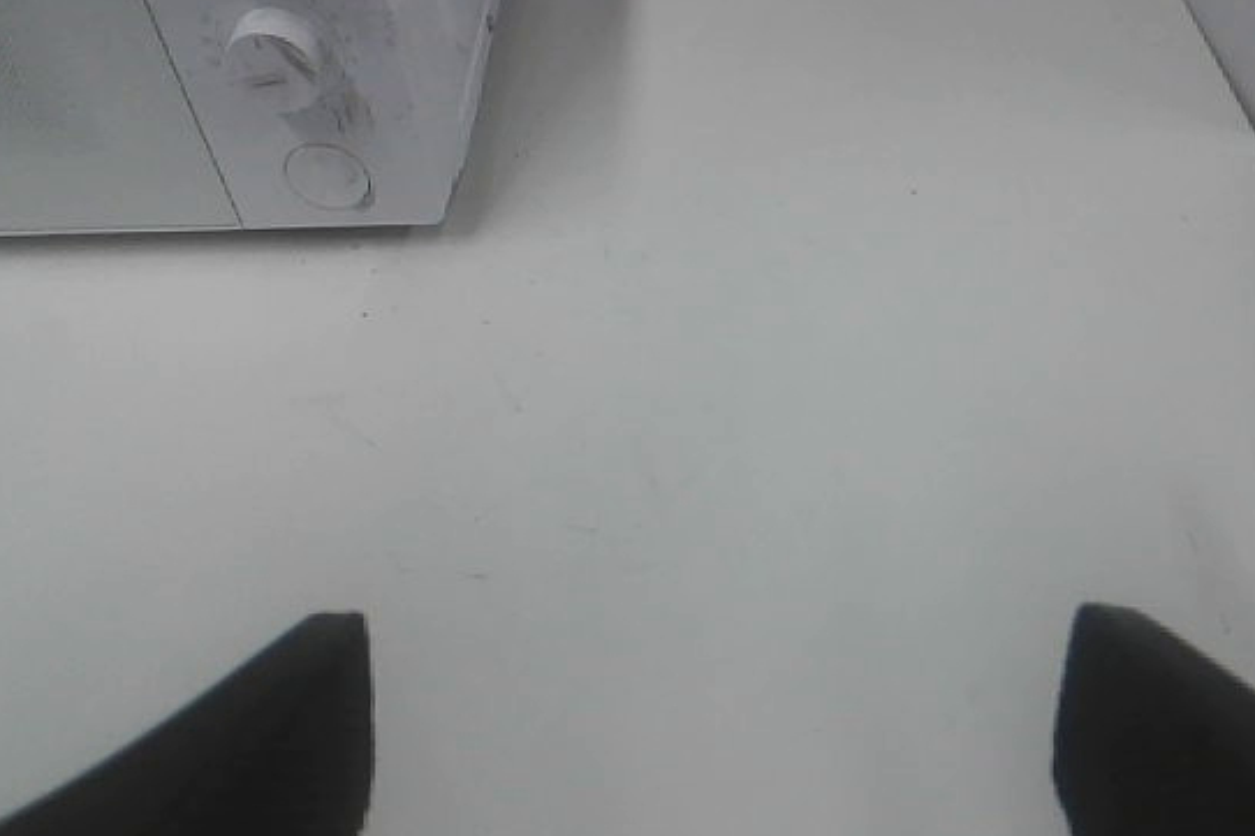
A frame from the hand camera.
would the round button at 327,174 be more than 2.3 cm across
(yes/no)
yes
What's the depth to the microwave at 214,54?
roughly 46 cm
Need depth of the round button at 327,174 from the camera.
roughly 51 cm
